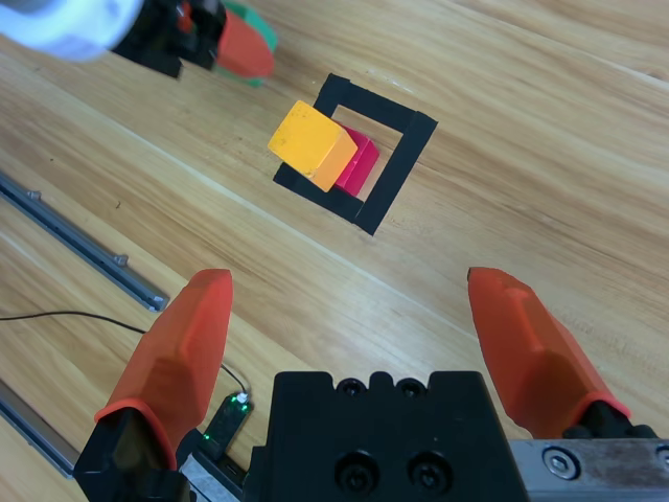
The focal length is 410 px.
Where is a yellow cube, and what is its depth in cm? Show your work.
Location: (312, 144)
Edge pixels: (282, 122), (345, 167)
Size in pixels = sqrt((345 - 282)**2 + (167 - 122)**2) = 77 px
True size ~ 5.2 cm
Distance from the camera = focal length * true size / size in pixels = 410 * 5.2 / 77 = 27.7 cm
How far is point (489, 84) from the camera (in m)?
0.309
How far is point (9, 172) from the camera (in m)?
0.446
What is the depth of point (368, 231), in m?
0.331
